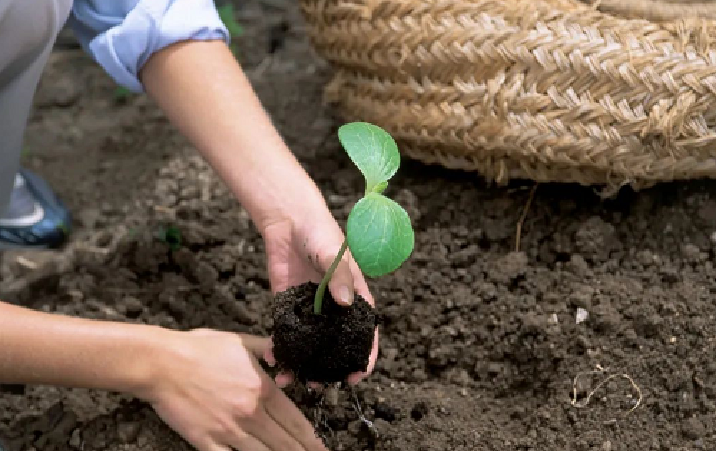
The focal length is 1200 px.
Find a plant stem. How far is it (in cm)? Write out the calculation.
Pixel: (328, 279)
Endpoints: (314, 312), (345, 239)
Span in pixels = √((345 − 314)² + (312 − 239)²) = 79 px
Actual span ≈ 4.9 cm
Depth = focal length × actual span ÷ span in pixels = 1200 × 4.9 ÷ 79 = 74.4 cm
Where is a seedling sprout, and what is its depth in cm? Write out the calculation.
Pixel: (374, 209)
Endpoints: (370, 277), (374, 125)
Span in pixels = √((374 − 370)² + (277 − 125)²) = 152 px
Actual span ≈ 8.4 cm
Depth = focal length × actual span ÷ span in pixels = 1200 × 8.4 ÷ 152 = 66.3 cm
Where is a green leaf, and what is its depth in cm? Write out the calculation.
Pixel: (380, 235)
Endpoints: (374, 194), (384, 274)
Span in pixels = √((384 − 374)² + (274 − 194)²) = 81 px
Actual span ≈ 4.4 cm
Depth = focal length × actual span ÷ span in pixels = 1200 × 4.4 ÷ 81 = 65.2 cm
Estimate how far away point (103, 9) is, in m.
0.87
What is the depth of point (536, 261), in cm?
92.5
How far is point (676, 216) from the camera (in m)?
0.91
